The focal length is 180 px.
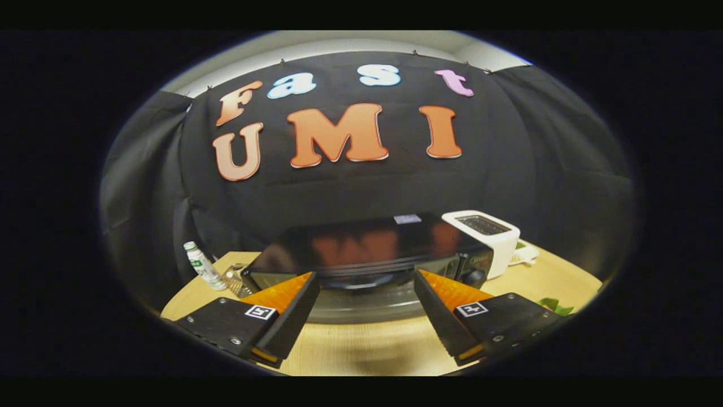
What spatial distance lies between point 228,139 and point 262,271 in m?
0.818

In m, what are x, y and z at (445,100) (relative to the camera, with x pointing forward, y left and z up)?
(0.607, -0.344, 0.549)

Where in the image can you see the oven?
[366,254]

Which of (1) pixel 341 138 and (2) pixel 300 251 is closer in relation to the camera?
(2) pixel 300 251

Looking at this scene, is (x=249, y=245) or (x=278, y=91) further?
(x=249, y=245)

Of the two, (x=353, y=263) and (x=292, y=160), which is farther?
(x=292, y=160)

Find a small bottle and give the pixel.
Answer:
(203, 265)

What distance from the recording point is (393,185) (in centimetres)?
69.2

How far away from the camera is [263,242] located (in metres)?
0.752

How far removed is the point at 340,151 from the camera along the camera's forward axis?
0.658 metres

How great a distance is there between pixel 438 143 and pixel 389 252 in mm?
600

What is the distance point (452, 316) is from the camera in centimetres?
7.4

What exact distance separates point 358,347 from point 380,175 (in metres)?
0.622

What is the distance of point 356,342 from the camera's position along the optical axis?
0.252 metres

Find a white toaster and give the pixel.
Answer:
[488, 234]

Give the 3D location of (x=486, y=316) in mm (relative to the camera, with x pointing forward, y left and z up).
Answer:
(62, -59, -60)

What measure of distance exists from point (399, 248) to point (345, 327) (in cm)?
22.1

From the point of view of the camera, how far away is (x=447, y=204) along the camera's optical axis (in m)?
0.712

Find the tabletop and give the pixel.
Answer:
(362, 345)

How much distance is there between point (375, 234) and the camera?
34.4 centimetres

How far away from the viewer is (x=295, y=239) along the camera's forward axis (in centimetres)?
35.2
